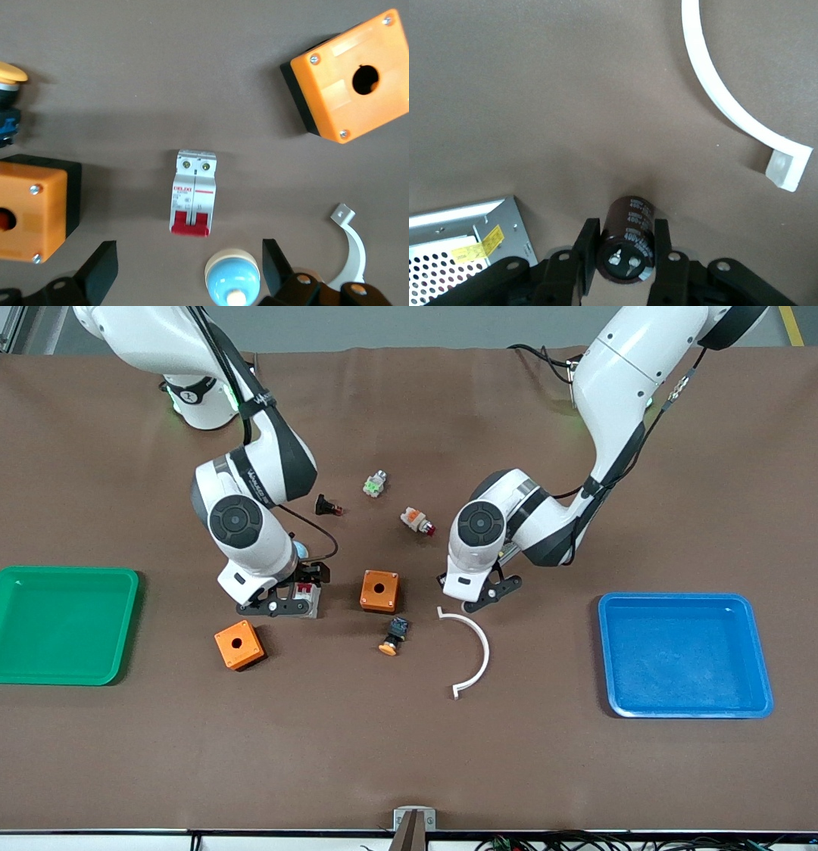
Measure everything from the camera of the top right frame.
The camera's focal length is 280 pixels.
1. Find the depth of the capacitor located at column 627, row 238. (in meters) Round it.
0.13 meters
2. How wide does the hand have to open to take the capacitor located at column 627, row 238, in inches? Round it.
1 inch
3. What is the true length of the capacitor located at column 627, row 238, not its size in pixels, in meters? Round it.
0.05 meters
